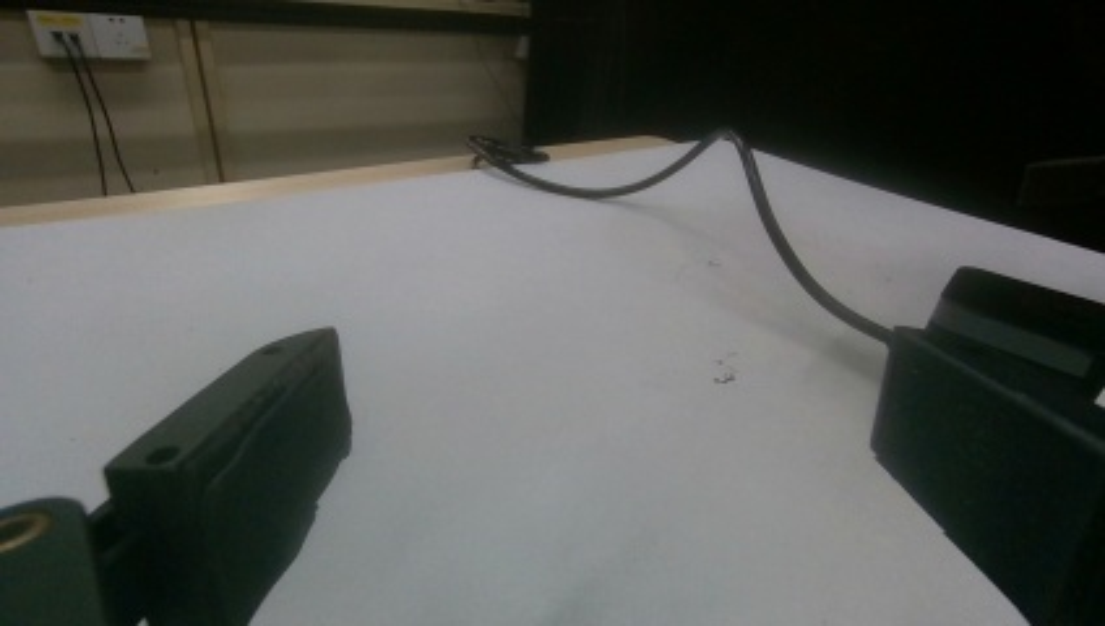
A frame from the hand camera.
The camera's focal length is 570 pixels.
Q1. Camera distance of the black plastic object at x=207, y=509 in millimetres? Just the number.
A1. 63

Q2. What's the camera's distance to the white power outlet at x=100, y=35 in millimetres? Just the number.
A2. 1064

